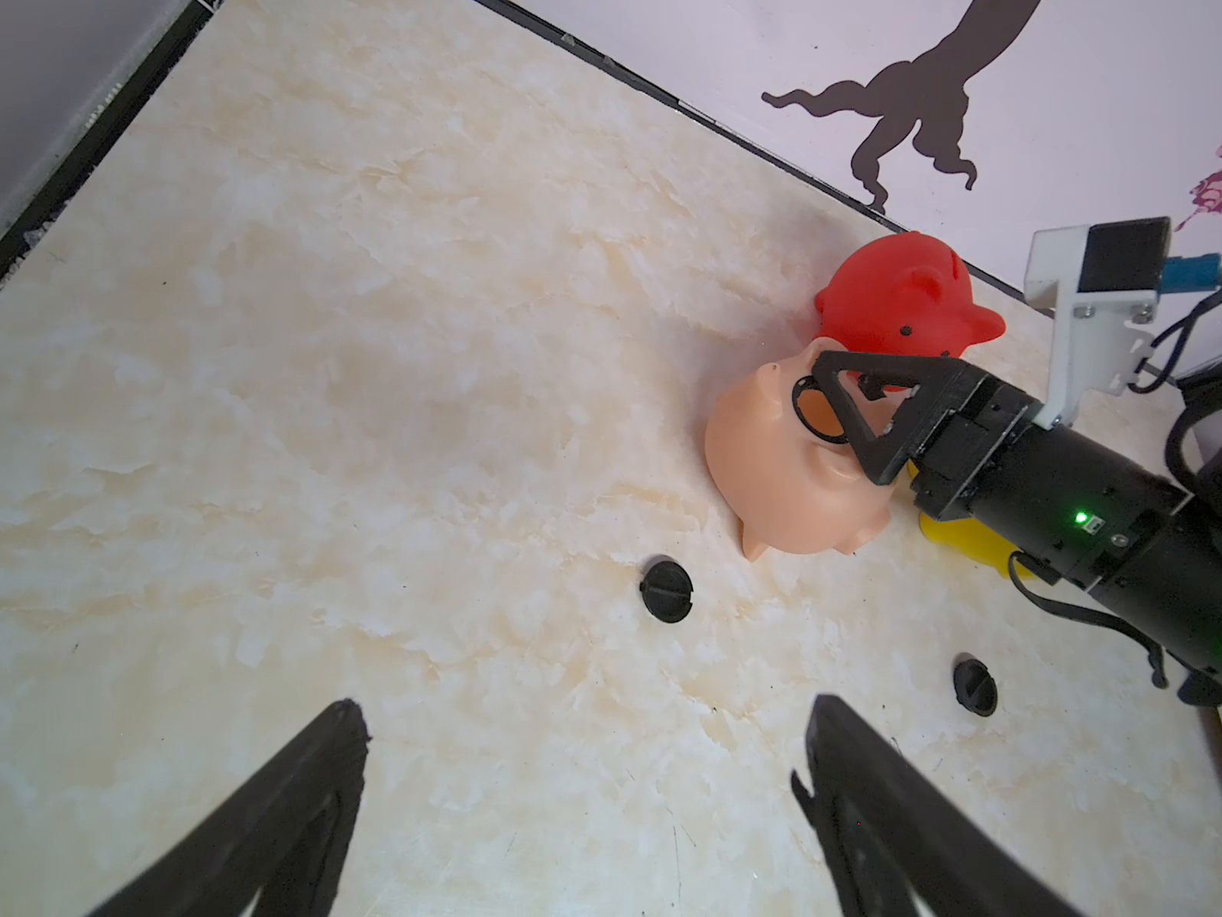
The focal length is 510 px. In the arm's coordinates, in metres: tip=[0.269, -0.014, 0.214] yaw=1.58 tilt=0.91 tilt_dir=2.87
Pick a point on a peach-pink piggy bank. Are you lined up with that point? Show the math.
Peach-pink piggy bank: at (779, 484)
Where the gripper would land if lowered straight down: (454, 688)
Offset right in the picture ≈ 0.164 m
Offset up in the picture ≈ 0.099 m
Picture right, in the arm's axes = (cos(yaw), sin(yaw)) = (cos(1.58), sin(1.58)) = (-0.009, 1.000)
Picture up, in the arm's axes = (-sin(yaw), cos(yaw)) = (-1.000, -0.009)
Move = offset right * picture right + offset up * picture up = 0.164 * (-0.009, 1.000) + 0.099 * (-1.000, -0.009) = (-0.100, 0.163) m
New position = tip + move = (0.269, -0.014) + (-0.100, 0.163) = (0.169, 0.149) m
Length of the move = sqrt((-0.100)^2 + 0.163^2) = 0.191 m
Lined up (within 0.02 m)? 0.191 >= 0.02, so no
